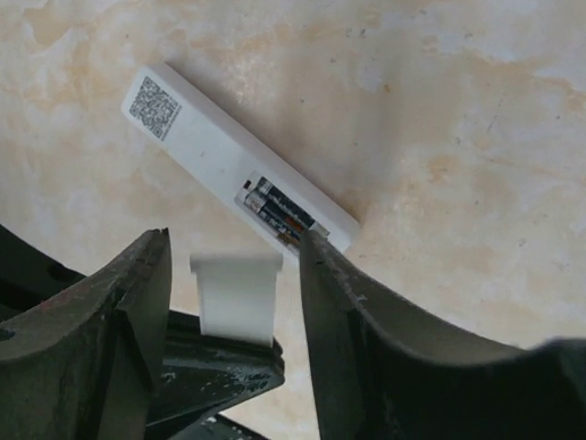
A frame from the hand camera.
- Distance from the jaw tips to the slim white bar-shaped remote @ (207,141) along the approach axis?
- I'd say 10 centimetres.
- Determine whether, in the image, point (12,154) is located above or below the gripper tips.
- Point (12,154) appears above the gripper tips in the image.
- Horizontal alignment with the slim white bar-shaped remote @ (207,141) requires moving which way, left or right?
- Confirmed: left.
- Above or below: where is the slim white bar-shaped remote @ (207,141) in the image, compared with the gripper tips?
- The slim white bar-shaped remote @ (207,141) appears above the gripper tips in the image.
